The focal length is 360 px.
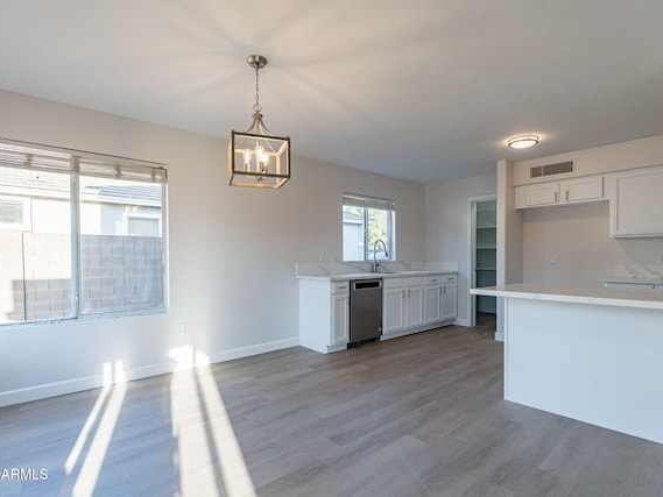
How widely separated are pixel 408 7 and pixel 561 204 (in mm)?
3804

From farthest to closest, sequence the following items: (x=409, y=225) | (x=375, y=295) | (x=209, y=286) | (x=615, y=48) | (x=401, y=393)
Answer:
(x=409, y=225)
(x=375, y=295)
(x=209, y=286)
(x=401, y=393)
(x=615, y=48)

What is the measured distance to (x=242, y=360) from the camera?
4031 millimetres

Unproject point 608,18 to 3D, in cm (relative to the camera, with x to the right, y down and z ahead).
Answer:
(153, -127, 195)

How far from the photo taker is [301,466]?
204cm

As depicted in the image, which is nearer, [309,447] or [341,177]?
[309,447]

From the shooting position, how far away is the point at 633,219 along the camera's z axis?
4.03 metres

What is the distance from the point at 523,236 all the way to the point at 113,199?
17.4 ft

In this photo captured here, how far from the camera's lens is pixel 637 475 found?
1932 mm

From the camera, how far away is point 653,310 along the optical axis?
2.31 metres

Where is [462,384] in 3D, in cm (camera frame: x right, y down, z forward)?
(121, 126, 327)

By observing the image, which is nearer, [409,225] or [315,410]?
[315,410]

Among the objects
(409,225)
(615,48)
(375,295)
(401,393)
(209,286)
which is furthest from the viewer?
(409,225)

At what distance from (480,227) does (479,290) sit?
4.70 metres

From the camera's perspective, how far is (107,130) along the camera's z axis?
10.9ft

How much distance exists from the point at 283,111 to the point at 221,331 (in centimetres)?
243

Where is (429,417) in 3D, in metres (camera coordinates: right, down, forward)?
(0.73, 1.25, 2.63)

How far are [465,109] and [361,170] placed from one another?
241 centimetres

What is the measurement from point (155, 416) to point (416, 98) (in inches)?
127

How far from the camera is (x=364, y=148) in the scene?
433 cm

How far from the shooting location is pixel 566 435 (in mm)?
2374

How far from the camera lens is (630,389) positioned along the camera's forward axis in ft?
7.84

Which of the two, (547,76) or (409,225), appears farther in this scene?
(409,225)
